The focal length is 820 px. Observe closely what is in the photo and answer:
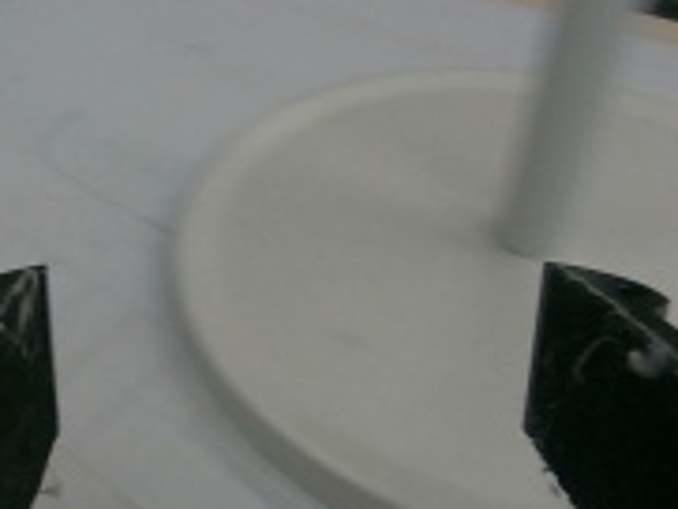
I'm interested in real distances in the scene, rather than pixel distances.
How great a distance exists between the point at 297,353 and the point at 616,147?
145mm

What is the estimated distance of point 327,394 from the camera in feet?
0.650

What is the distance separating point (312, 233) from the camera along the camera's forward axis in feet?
0.804

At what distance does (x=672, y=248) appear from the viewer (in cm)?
25.1

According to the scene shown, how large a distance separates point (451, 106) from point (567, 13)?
0.342ft

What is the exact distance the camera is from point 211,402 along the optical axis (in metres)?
0.207

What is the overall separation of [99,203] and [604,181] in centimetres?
16.4

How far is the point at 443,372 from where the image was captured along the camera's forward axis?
0.680ft

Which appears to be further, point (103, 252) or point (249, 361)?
point (103, 252)

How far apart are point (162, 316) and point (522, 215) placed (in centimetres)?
10.5

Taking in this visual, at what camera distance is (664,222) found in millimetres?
260

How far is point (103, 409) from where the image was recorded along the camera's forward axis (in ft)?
0.662

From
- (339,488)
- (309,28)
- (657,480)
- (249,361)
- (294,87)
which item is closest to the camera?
(657,480)

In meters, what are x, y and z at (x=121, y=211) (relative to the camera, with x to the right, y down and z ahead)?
(-0.073, -0.014, 0.265)

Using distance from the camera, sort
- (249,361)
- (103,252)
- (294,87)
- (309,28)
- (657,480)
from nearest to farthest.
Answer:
(657,480) < (249,361) < (103,252) < (294,87) < (309,28)

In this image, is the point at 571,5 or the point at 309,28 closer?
the point at 571,5

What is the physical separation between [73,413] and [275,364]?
5.3cm

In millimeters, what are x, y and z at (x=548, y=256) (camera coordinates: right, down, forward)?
(58, 1, 244)

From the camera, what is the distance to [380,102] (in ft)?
1.000

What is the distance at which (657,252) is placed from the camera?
24.9cm

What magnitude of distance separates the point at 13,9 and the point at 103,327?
0.233 meters

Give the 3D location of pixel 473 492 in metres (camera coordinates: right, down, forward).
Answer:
(0.029, 0.052, 0.181)

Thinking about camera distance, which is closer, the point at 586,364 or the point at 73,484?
the point at 586,364
